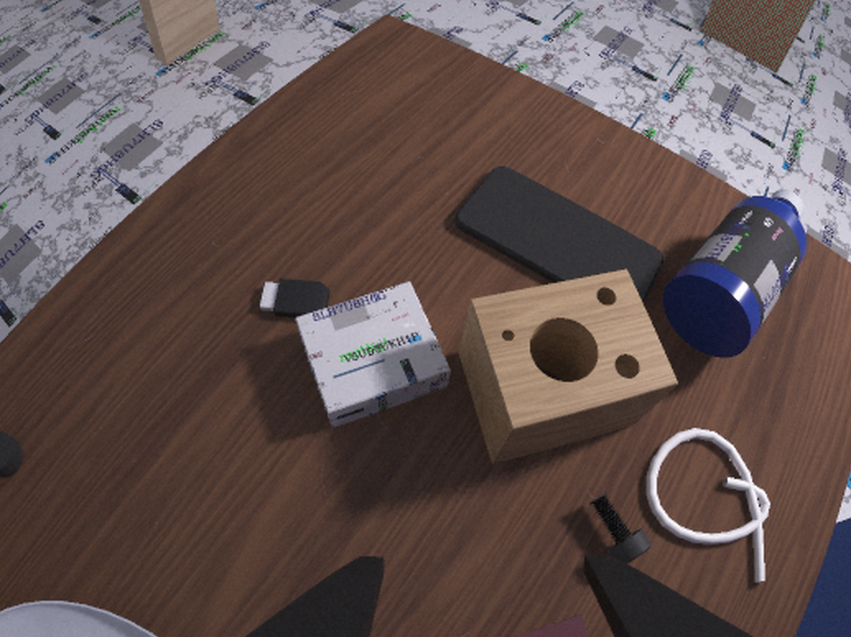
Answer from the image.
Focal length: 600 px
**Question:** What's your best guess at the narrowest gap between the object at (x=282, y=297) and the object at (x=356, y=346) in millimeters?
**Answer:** 8 millimetres

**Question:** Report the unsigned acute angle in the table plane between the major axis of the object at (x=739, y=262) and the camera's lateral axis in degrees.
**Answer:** 44 degrees

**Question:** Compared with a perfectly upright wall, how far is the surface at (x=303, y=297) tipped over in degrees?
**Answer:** 90 degrees

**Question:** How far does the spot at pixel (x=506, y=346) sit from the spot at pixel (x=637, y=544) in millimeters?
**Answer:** 131 millimetres

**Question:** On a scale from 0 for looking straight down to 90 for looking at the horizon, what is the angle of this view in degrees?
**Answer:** 29 degrees

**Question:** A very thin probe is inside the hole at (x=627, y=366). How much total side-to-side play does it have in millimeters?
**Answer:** 14 millimetres

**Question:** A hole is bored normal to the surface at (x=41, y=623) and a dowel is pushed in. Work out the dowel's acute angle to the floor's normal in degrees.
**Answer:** 20 degrees

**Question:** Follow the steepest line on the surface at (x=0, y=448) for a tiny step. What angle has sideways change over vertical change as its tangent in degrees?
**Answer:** 89 degrees

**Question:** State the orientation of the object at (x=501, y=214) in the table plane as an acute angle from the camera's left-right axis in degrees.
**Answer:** 33 degrees

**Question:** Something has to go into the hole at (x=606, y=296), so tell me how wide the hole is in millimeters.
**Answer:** 12 millimetres

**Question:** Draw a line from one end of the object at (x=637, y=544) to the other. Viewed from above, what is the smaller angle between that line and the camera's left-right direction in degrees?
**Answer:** 62 degrees

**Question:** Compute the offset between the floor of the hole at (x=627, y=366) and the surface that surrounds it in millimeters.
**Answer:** 11 millimetres

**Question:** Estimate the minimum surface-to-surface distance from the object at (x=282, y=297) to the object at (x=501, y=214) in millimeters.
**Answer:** 101 millimetres

